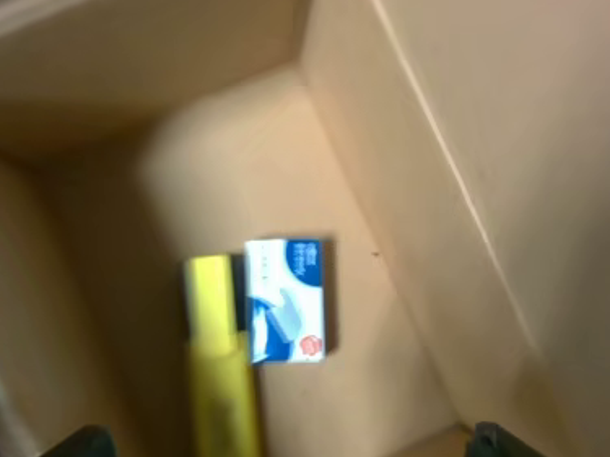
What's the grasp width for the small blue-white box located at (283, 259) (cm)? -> 3.2
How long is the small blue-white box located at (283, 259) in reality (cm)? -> 5.2
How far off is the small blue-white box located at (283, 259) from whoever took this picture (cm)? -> 22.7
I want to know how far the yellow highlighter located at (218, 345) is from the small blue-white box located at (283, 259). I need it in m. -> 0.046
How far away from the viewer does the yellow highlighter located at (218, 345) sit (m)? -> 0.222
